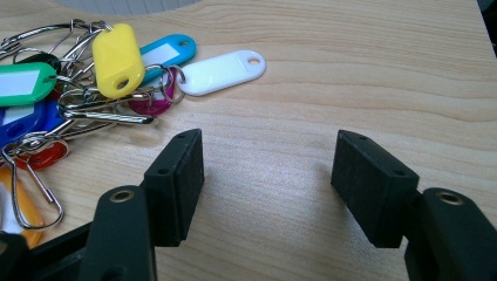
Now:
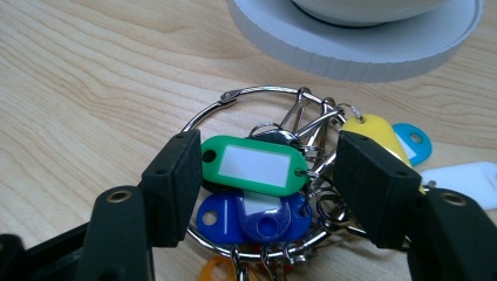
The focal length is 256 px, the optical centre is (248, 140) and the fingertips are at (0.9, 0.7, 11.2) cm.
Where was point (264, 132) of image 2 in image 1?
[26, 58]
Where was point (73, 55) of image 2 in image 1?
out of view
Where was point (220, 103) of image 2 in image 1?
[3, 50]
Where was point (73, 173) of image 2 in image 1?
out of view
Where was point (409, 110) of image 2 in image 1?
[189, 26]
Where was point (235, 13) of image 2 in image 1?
out of view
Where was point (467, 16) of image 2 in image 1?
out of view
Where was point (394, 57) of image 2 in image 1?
out of view
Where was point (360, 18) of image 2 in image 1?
out of view
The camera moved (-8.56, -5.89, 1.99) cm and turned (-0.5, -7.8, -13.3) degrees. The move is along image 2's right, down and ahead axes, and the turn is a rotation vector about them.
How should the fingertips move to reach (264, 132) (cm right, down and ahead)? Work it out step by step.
In image 1: (26, 58)
Lens distortion: small
Corrected for the turn = (26, 58) rotated by (0.5, 7.8, 13.3) degrees = (102, 23)
Parallax in x = 102 − 264 = -162 px
Pixels from centre = 102 − 248 = -146 px
Depth = (focal length × move right − pixels from centre × move ahead) / parallax = (256 × (-8.56) − (-146) × 1.99) / (-162) = (-2191.36 − (-290.54)) / (-162) = -1900.82 / (-162) = 11.7 cm
Right of the camera = (x − centre x) × depth / focal length = (264 − 248) × 11.7 / 256 = 0.7 cm
Down from the camera = (y − centre y) × depth / focal length = (132 − 140) × 11.7 / 256 = -0.4 cm
Offset = (right, down, depth) − fingertips = (0.7, -0.4, 11.7) − (0.9, 0.7, 11.2) = (-0.2, -1.1, 0.5) cm
Between the fingers? maybe
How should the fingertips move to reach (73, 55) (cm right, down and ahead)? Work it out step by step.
In image 1: out of view, so can't triangulate
Depth by eye ≈ 15.9 cm
Right of the camera = (x − centre x) × depth / focal length = (73 − 248) × 15.9 / 256 = -10.9 cm
Down from the camera = (y − centre y) × depth / focal length = (55 − 140) × 15.9 / 256 = -5.3 cm
Offset = (right, down, depth) − fingertips = (-10.9, -5.3, 15.9) − (0.9, 0.7, 11.2) = (-11.8, -6.0, 4.7) cm
Between the fingers? no
